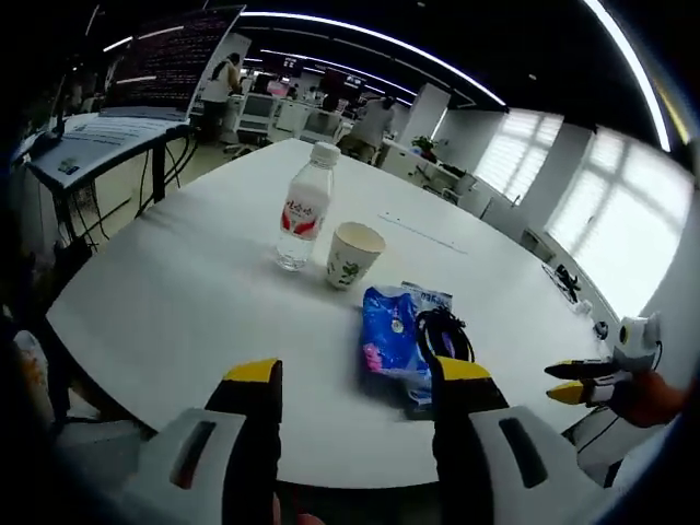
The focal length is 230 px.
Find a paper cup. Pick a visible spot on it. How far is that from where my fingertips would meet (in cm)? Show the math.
Where the fingertips would meet: at (352, 349), depth ≈ 12.4 cm
Paper cup: at (341, 267), depth ≈ 30.6 cm
Forward = object depth − fingertip depth = 30.6 − 12.4 = 18.2 cm
Right of the fingertips ≈ -1.8 cm
Down from the fingertips ≈ -4.1 cm
Straight-line distance = √(forward² + right² + down²) = √(18.2² + (-1.8)² + (-4.1)²) = 18.7 cm
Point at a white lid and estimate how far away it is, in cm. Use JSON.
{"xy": [324, 152], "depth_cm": 23.7}
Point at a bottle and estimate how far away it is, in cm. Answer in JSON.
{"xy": [307, 201], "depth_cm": 25.8}
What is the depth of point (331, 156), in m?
0.24
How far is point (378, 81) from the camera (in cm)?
457.7
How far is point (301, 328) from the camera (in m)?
0.26
